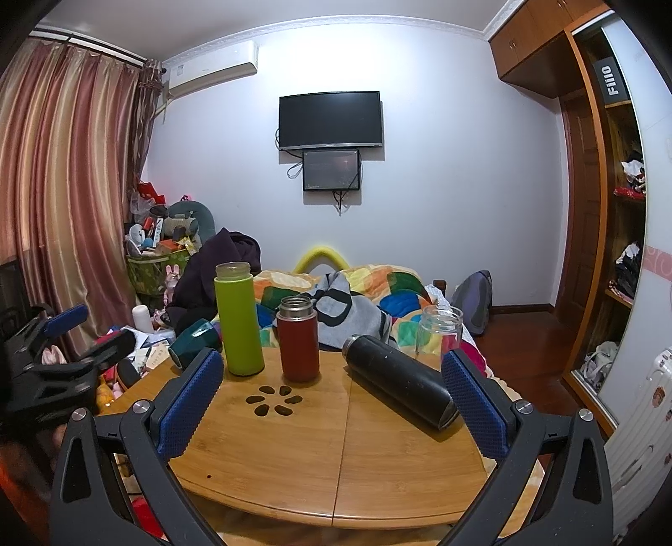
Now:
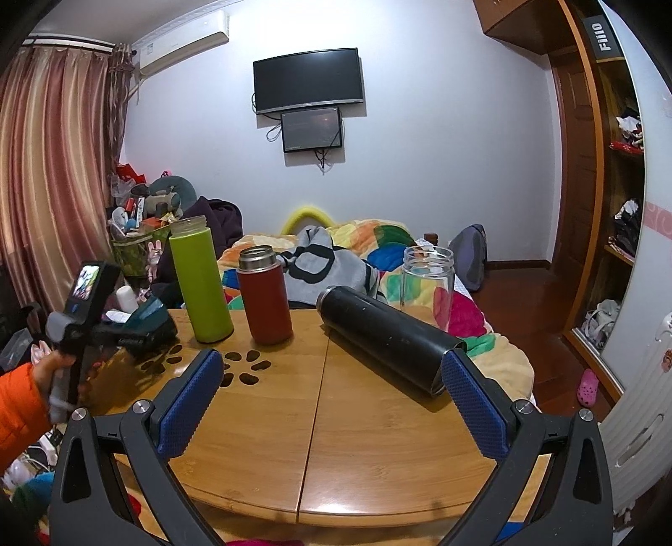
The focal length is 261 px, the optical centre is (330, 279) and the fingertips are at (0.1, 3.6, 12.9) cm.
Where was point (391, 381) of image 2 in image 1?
[406, 417]
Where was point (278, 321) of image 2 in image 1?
[309, 362]
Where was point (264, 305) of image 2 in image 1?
[298, 349]
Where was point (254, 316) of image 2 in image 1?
[288, 357]
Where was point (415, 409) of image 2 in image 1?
[426, 440]
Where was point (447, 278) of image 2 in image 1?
[457, 333]
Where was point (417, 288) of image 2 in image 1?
[428, 337]
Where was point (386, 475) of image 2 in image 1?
[405, 488]
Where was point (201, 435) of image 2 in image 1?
[247, 456]
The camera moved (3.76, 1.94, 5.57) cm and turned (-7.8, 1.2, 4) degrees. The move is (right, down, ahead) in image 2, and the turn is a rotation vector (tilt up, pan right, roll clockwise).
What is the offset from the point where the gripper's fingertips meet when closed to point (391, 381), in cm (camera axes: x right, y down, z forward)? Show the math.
In image 1: (406, 417)
Lens distortion: too large to triangulate
Estimated depth ≈ 26.2 cm
Right of the camera ≈ 6.6 cm
Down from the camera ≈ 11.1 cm
Offset = (right, down, depth) - fingertips = (6.6, 11.1, 26.2) - (0.1, 3.6, 12.9) = (6.5, 7.5, 13.3) cm
Between the fingers? no
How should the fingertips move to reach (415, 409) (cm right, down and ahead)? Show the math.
In image 1: (426, 440)
Lens distortion: too large to triangulate
Estimated depth ≈ 22.1 cm
Right of the camera ≈ 8.3 cm
Down from the camera ≈ 12.7 cm
Offset = (right, down, depth) - fingertips = (8.3, 12.7, 22.1) - (0.1, 3.6, 12.9) = (8.2, 9.1, 9.2) cm
Between the fingers? no
